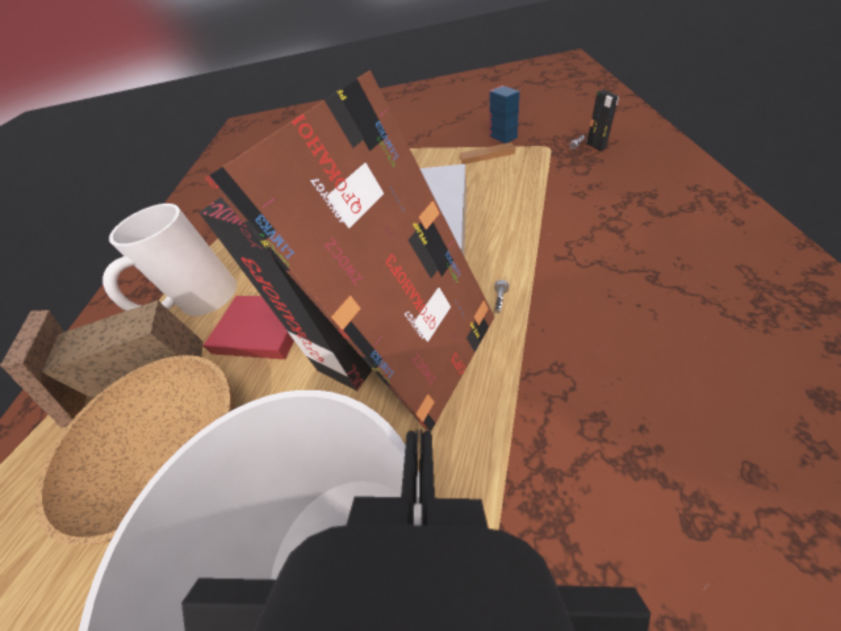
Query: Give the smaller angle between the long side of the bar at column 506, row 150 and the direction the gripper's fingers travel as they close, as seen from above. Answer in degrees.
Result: 7°
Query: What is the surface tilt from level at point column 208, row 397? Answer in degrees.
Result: 39°
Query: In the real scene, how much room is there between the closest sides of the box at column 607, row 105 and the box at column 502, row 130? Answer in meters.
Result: 0.100 m
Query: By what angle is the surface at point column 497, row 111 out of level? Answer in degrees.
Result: 90°
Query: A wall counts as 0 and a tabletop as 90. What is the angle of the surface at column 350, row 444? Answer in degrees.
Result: 6°
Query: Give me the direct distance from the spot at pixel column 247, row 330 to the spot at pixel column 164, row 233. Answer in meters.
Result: 0.116 m
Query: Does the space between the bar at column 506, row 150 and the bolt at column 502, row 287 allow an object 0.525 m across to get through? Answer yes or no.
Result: no
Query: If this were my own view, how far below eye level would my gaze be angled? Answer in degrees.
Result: 50°
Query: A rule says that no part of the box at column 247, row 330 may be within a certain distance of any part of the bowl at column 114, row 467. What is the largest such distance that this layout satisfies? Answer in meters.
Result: 0.034 m
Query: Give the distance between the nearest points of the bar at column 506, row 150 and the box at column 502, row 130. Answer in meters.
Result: 0.015 m
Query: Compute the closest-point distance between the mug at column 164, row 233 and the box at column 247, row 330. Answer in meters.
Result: 0.024 m
